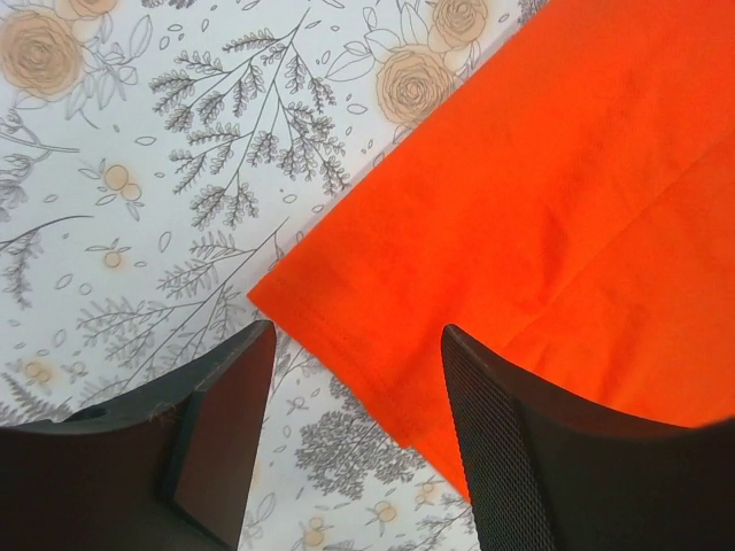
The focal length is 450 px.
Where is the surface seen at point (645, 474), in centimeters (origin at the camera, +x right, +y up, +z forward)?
(3.1, -2.1, 4.8)

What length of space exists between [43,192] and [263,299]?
4.88 inches

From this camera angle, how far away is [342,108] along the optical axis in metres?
0.23

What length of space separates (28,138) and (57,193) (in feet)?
0.10

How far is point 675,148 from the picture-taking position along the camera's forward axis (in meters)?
0.23

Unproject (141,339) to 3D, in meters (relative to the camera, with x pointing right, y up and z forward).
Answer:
(-0.118, -0.032, 0.244)

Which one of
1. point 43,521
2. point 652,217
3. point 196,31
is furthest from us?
point 652,217

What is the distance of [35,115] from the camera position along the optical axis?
21.8 centimetres

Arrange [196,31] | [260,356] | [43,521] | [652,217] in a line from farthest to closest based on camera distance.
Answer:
[652,217]
[196,31]
[260,356]
[43,521]

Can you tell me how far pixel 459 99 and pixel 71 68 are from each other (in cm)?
18.9

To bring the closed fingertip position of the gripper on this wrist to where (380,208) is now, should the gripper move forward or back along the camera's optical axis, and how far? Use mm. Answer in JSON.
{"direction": "forward", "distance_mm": 80}

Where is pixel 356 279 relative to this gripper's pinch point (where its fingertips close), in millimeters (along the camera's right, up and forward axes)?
(0, 18, 88)

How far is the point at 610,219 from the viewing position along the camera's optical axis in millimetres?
229

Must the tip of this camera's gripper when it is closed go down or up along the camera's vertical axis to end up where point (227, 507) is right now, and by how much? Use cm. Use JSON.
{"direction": "down", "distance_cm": 3.4}

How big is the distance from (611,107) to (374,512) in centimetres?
26.4

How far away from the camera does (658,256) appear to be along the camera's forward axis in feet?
0.82

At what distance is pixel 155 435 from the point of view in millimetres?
66

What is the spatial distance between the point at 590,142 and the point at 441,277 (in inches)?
4.04

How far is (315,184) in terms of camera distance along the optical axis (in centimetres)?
23.3

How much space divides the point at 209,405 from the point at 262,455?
0.630 feet

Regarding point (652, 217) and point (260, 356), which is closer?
point (260, 356)

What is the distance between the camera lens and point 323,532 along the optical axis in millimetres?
276

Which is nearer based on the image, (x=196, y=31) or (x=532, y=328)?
(x=196, y=31)

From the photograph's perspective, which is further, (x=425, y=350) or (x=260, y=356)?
(x=425, y=350)

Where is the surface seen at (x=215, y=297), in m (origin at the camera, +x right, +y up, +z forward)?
(-0.077, -0.010, 0.242)

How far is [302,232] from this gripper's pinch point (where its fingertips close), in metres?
0.10

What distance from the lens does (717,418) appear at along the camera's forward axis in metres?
0.27
